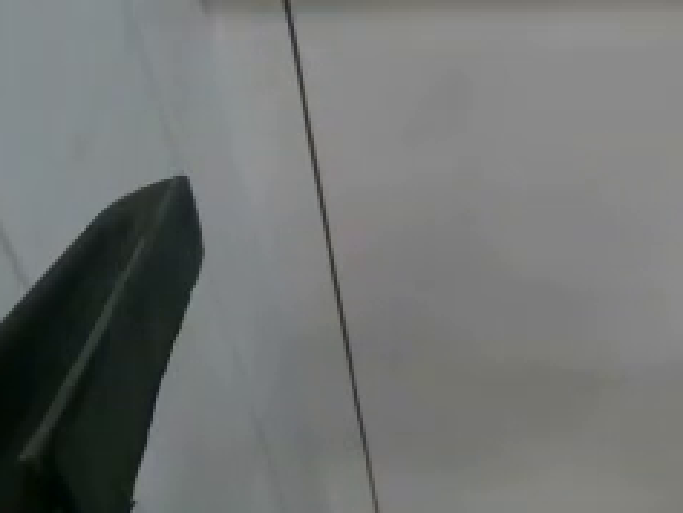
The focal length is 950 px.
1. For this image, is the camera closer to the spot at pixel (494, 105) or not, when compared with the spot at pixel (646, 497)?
Yep
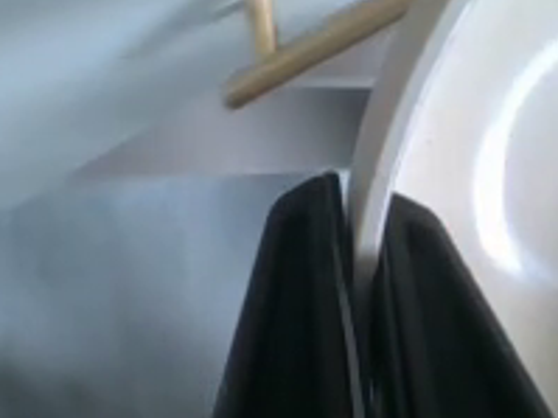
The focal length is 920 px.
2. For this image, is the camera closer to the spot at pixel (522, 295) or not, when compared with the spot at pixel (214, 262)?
Yep
